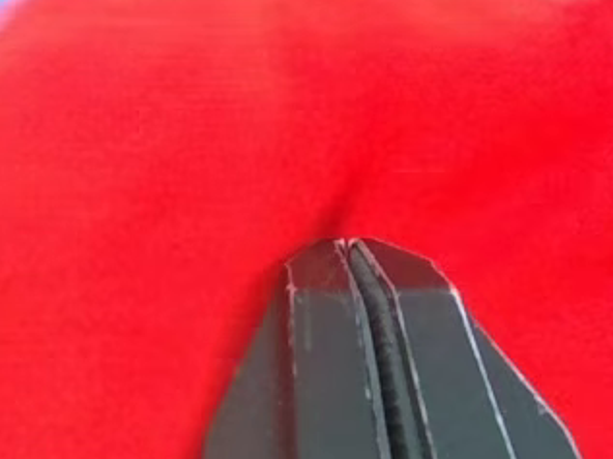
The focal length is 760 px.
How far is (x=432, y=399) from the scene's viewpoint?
0.214ft

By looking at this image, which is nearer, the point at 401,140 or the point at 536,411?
the point at 536,411

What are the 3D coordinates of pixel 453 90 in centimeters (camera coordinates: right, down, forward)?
(2.0, -1.9, 10.7)

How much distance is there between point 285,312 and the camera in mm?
74

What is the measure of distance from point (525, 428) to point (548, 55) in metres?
0.067

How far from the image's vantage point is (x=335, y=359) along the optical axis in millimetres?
67

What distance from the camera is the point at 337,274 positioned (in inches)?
3.11

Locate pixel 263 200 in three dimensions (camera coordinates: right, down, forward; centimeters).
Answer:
(-0.5, -0.4, 9.4)

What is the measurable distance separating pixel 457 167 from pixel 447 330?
0.037 metres

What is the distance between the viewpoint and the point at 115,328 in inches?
3.33

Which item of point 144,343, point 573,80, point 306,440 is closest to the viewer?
point 306,440

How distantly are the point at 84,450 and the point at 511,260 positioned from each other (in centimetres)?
5.8

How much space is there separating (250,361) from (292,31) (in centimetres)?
5.5

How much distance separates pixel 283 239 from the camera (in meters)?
0.092

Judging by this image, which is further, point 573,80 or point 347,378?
point 573,80

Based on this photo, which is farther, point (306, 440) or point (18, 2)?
point (18, 2)

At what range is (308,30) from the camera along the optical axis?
10.8cm

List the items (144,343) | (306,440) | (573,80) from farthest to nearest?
(573,80) → (144,343) → (306,440)

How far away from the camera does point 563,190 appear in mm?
104

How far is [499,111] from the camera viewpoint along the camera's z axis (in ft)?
0.351

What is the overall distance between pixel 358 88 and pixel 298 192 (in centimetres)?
1.9

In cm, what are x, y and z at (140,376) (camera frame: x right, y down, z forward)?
(-1.8, 1.6, 8.2)

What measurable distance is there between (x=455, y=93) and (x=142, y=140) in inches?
1.72
